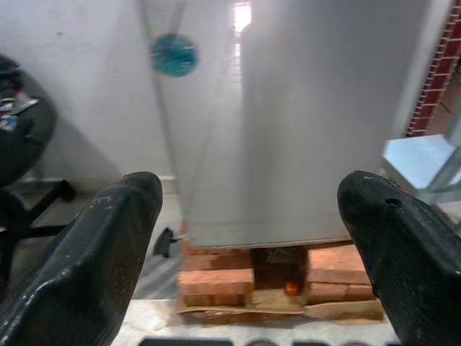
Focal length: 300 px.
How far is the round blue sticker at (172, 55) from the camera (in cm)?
47.7
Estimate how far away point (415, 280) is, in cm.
6.6
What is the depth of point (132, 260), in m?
0.076
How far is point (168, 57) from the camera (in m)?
0.467
